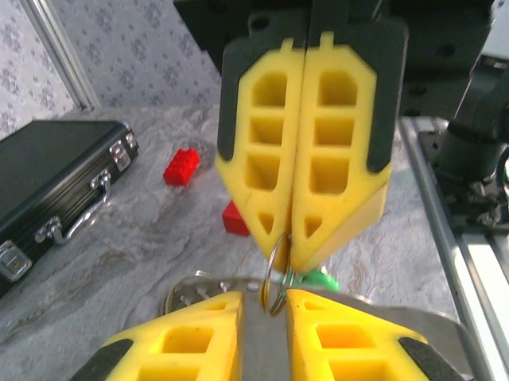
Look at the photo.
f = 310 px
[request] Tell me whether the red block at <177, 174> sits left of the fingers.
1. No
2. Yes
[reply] 2
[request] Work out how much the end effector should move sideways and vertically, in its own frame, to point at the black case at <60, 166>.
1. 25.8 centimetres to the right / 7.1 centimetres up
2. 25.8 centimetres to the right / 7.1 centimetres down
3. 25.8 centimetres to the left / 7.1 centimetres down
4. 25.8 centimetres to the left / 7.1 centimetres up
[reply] 3
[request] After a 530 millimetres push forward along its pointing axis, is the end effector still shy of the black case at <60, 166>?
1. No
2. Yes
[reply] 1
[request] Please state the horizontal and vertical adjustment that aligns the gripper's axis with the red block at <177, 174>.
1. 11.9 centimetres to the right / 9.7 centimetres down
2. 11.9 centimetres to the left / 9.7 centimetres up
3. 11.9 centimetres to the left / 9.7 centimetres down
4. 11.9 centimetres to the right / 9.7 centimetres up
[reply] 3
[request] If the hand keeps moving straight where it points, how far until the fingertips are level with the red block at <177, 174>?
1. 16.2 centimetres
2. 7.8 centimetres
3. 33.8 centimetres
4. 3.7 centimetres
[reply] 3
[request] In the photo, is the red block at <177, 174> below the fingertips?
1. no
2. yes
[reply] 1
